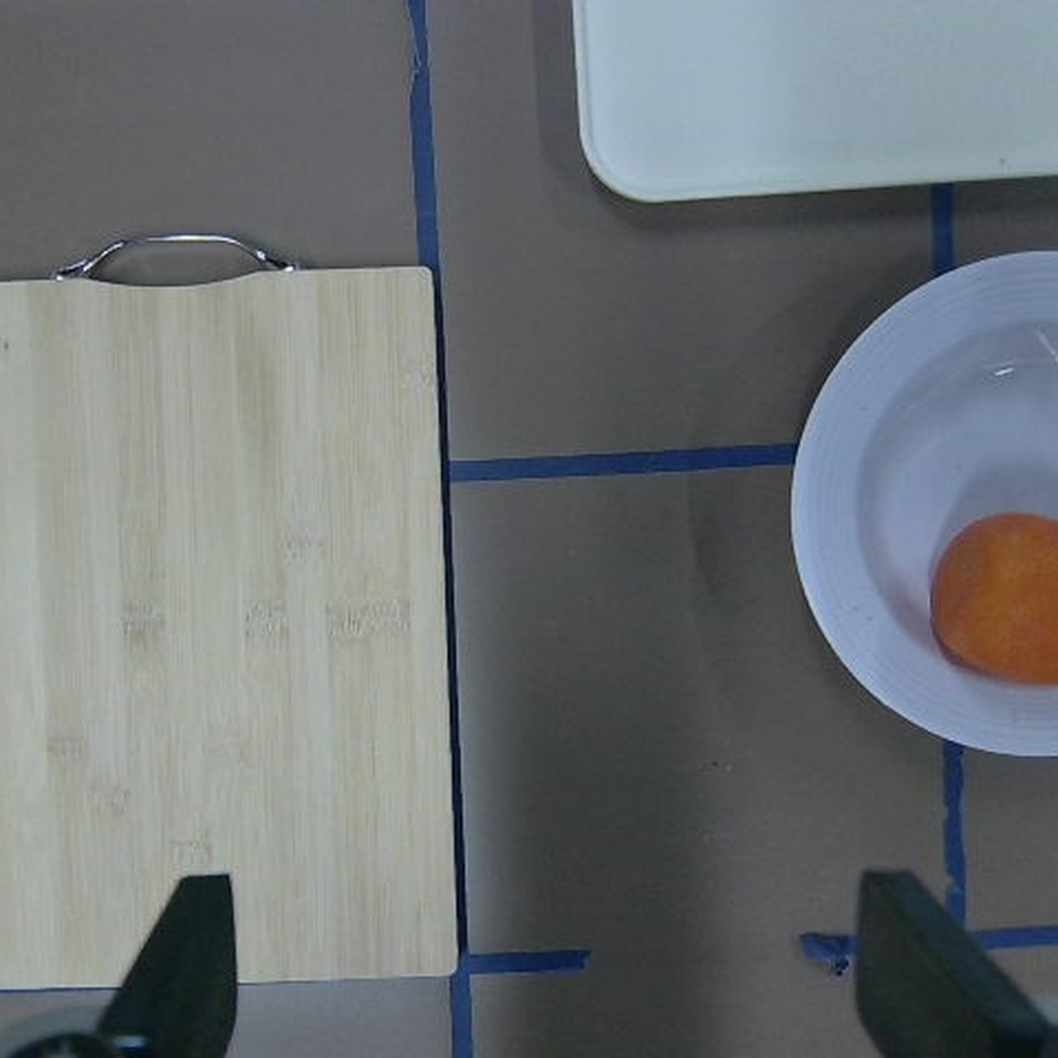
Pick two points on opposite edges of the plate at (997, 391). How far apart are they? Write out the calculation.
Physical size ≈ 21.2 cm
Edges: (974, 265), (974, 746)
Size in pixels = 746 − 265 = 481 px
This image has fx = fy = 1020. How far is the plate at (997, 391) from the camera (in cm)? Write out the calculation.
Distance from the camera = focal length × physical size / size in pixels = 1020 × 21.2 / 481 = 45.0 cm
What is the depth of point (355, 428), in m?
0.476
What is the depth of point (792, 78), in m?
0.472
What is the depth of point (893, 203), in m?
0.477
